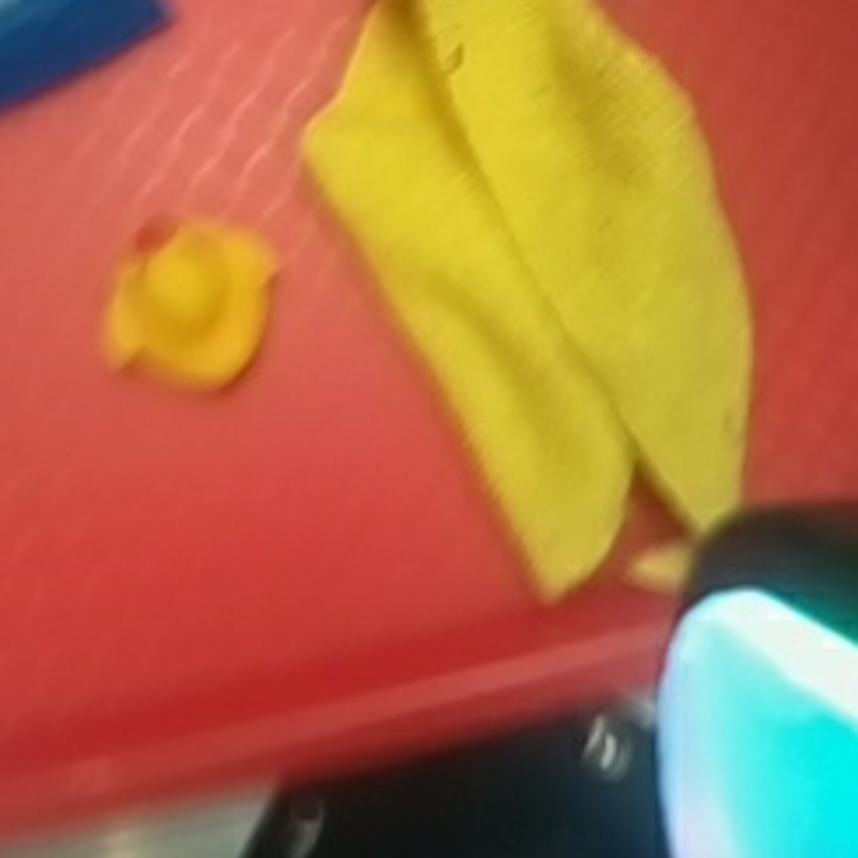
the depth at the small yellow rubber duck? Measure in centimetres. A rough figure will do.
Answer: 23 centimetres
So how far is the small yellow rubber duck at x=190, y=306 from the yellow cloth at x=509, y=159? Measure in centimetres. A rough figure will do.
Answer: 7 centimetres
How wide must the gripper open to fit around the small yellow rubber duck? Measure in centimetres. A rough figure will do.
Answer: 3 centimetres
